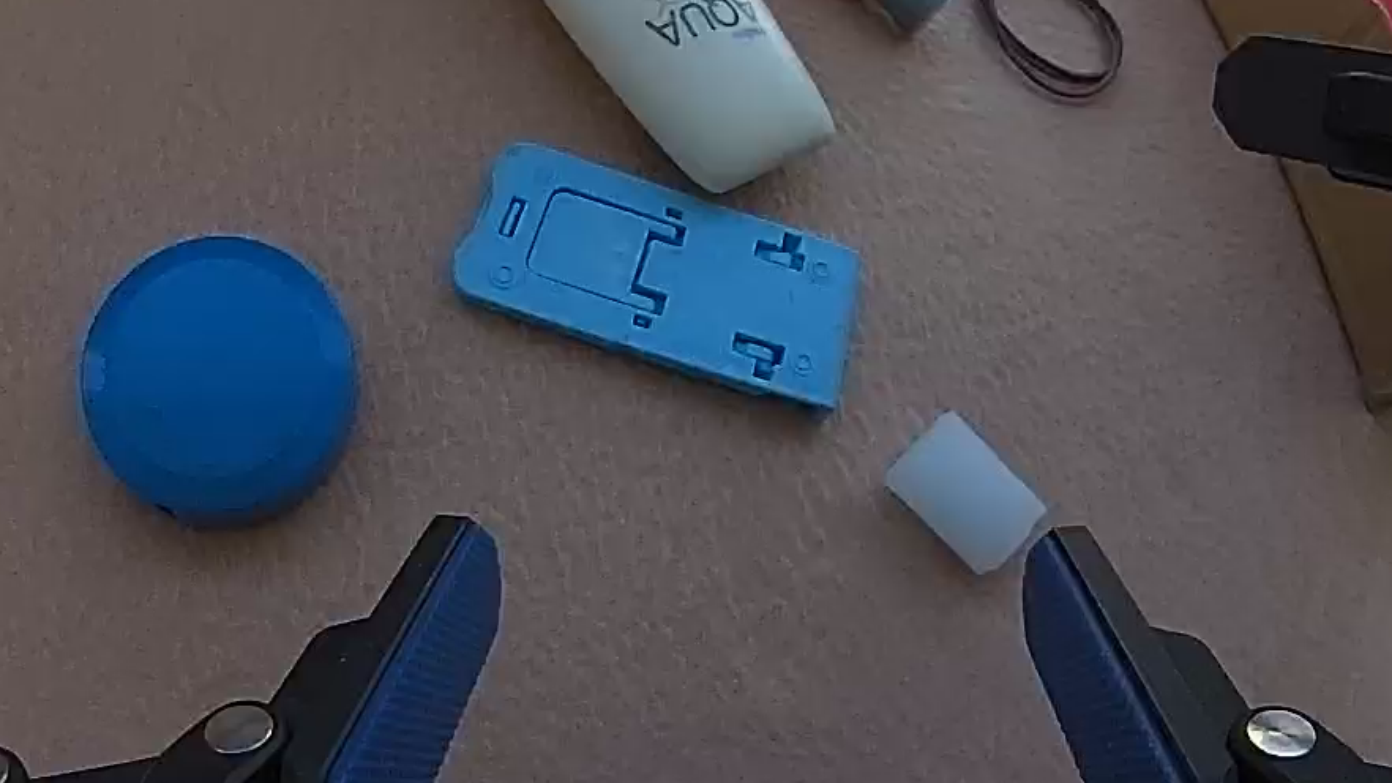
Suppose the robot spins its wrist half a turn around the camera's viewing axis. Would the small white cap @ column 965, row 490 then appear right or left of the blue round lid?
A: left
B: right
A
Would pushing the blue round lid to the left, as seen from the camera, move it toward the small white cap @ column 965, row 490?
A: no
B: yes
A
